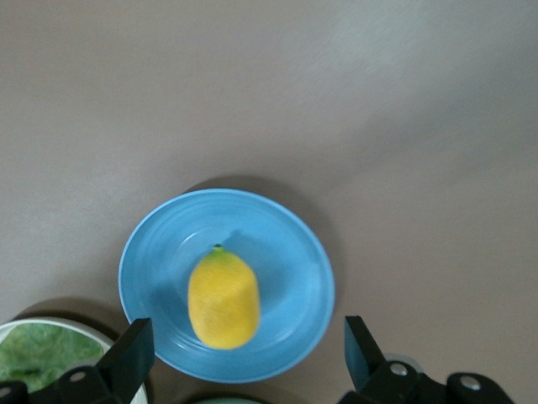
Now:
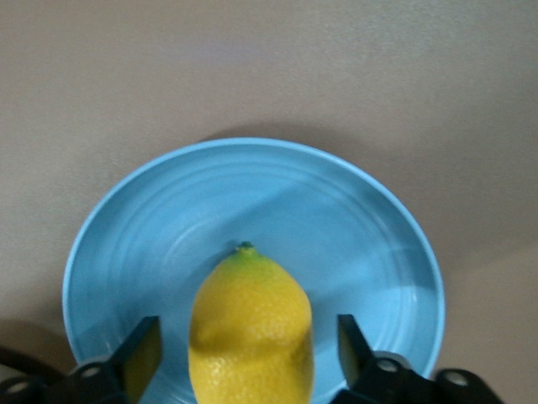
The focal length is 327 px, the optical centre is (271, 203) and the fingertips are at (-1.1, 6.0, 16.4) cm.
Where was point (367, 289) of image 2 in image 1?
[294, 268]
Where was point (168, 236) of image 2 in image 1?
[178, 239]
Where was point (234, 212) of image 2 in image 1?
[216, 226]
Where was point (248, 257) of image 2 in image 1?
[218, 252]
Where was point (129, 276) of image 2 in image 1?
[156, 264]
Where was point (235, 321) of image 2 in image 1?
[210, 285]
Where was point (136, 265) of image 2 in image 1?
[160, 256]
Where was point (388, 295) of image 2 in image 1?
[305, 270]
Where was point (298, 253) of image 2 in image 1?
[253, 248]
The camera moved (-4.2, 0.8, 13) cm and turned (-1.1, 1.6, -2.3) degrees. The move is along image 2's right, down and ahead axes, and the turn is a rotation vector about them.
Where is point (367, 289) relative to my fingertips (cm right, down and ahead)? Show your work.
In image 1: (294, 268)
Lens distortion: small
Corrected for the turn = (294, 268) rotated by (1.1, -1.6, 2.3) degrees = (282, 262)
Parallax in x = 282 - 367 = -85 px
Pixels from centre = 282 - 271 = 11 px
Depth = (focal length · move right - pixels from centre · move ahead) / parallax = (327 · (-4.2) - 11 · 13) / (-85) = (-1373.4 - 143) / (-85) = -1516.4 / (-85) = 17.8 cm
Right of the camera = (x - centre x) · depth / focal length = (367 - 271) · 17.8 / 327 = 5.2 cm
Down from the camera = (y - centre y) · depth / focal length = (289 - 203) · 17.8 / 327 = 4.7 cm
From the fingertips = (right, down, depth) - fingertips = (5.2, 4.7, 17.8) - (-1.1, 6.0, 16.4) = (6.3, -1.3, 1.4) cm
Would closing now pinch that exact spot? no
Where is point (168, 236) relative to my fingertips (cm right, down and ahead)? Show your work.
In image 1: (178, 239)
Lens distortion: small
Corrected for the turn = (178, 239) rotated by (1.1, -1.6, 2.3) degrees = (167, 229)
Parallax in y = 229 - 236 = -7 px, too small to triangulate
Estimated depth ≈ 17.8 cm
Right of the camera = (x - centre x) · depth / focal length = (168 - 271) · 17.8 / 327 = -5.6 cm
Down from the camera = (y - centre y) · depth / focal length = (236 - 203) · 17.8 / 327 = 1.8 cm
From the fingertips = (right, down, depth) - fingertips = (-5.6, 1.8, 17.8) - (-1.1, 6.0, 16.4) = (-4.5, -4.2, 1.4) cm
Would closing now pinch that exact spot? no
